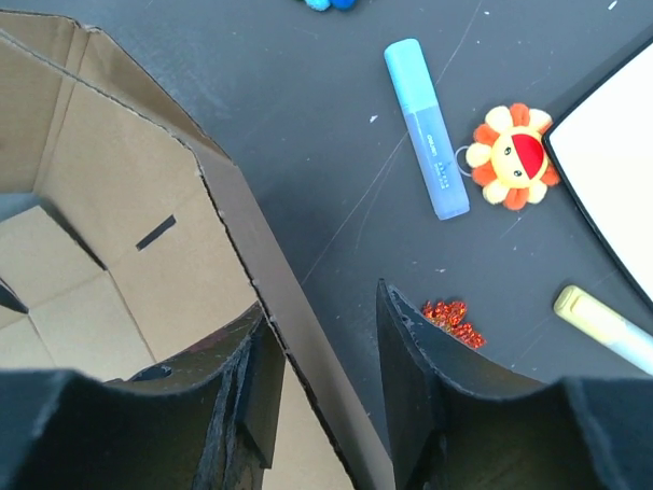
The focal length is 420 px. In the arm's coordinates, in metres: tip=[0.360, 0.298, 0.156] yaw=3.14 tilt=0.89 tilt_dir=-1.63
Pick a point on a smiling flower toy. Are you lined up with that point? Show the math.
Smiling flower toy: pixel (514, 172)
Spot straight below the gripper: (320, 267)
Offset right in the picture ≈ 0.123 m
Offset up in the picture ≈ 0.063 m
Picture right, in the arm's axes = (cos(yaw), sin(yaw)) = (cos(3.14), sin(3.14)) = (-1.000, 0.002)
Picture up, in the arm's axes = (-sin(yaw), cos(yaw)) = (-0.002, -1.000)
Move = offset right × picture right + offset up × picture up = 0.123 × (-1.000, 0.002) + 0.063 × (-0.002, -1.000) = (-0.123, -0.063) m
Target = tip + move = (0.360, 0.298) + (-0.123, -0.063) = (0.237, 0.235) m
Distance to move = √((-0.123)² + (-0.063)²) = 0.138 m
Lined up (within 0.02 m)? 0.138 ≥ 0.02, so no
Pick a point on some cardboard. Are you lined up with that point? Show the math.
Cardboard: pixel (126, 178)
Spot straight below the gripper: (320, 267)
Offset right in the picture ≈ -0.090 m
Offset up in the picture ≈ 0.046 m
Picture right, in the arm's axes = (cos(yaw), sin(yaw)) = (cos(3.14), sin(3.14)) = (-1.000, 0.002)
Picture up, in the arm's axes = (-sin(yaw), cos(yaw)) = (-0.002, -1.000)
Move = offset right × picture right + offset up × picture up = -0.090 × (-1.000, 0.002) + 0.046 × (-0.002, -1.000) = (0.090, -0.046) m
Target = tip + move = (0.360, 0.298) + (0.090, -0.046) = (0.450, 0.252) m
Distance to move = √(0.090² + (-0.046)²) = 0.101 m
Lined up (within 0.02 m)? 0.101 ≥ 0.02, so no
